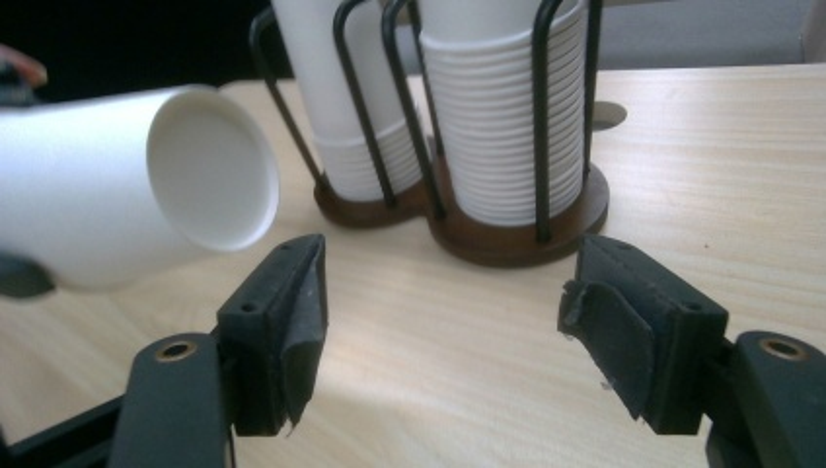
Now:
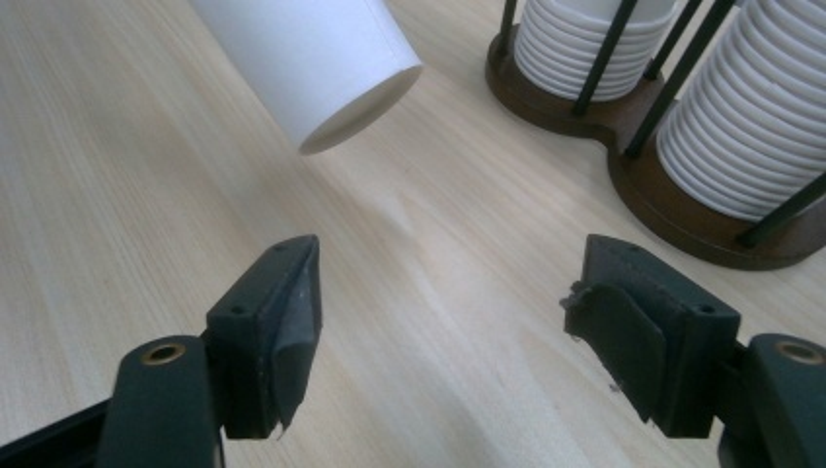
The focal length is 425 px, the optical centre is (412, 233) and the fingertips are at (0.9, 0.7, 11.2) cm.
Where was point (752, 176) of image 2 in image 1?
[512, 191]
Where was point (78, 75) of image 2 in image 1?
out of view
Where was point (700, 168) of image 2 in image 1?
[482, 203]
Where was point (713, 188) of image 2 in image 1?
[500, 212]
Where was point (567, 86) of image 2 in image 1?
[373, 191]
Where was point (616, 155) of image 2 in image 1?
[431, 221]
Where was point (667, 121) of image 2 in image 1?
[451, 182]
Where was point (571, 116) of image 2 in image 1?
[388, 209]
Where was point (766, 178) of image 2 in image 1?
[520, 188]
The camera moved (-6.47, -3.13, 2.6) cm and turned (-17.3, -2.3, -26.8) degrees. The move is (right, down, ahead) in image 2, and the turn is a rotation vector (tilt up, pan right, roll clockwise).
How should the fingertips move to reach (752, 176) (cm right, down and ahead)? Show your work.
Match in image 1: (512, 191)
Lens distortion: small
Without the rotation = (512, 191) rotated by (17.3, 2.3, 26.8) degrees = (576, 117)
Disparity in x = 576 - 752 = -176 px
Pixels from centre = 576 - 412 = 164 px
Depth = (focal length * move right - pixels from centre * move ahead) / disparity = (425 * (-6.47) - 164 * 2.6) / (-176) = (-2749.75 - 426.4) / (-176) = -3176.15 / (-176) = 18.0 cm
Right of the camera ≈ 14.6 cm
Down from the camera ≈ -2.5 cm
From the fingertips = (right, down, depth) - fingertips = (14.6, -2.5, 18.0) - (0.9, 0.7, 11.2) = (13.7, -3.2, 6.8) cm
Would the fingertips close on that exact spot? no
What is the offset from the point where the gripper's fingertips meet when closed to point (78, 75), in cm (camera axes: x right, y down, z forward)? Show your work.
Match in image 1: out of view, so can't triangulate
Depth ≈ 25.1 cm
Right of the camera ≈ -19.9 cm
Down from the camera ≈ -9.5 cm
From the fingertips = (right, down, depth) - fingertips = (-19.9, -9.5, 25.1) - (0.9, 0.7, 11.2) = (-20.8, -10.2, 13.9) cm
Would the fingertips close on that exact spot? no
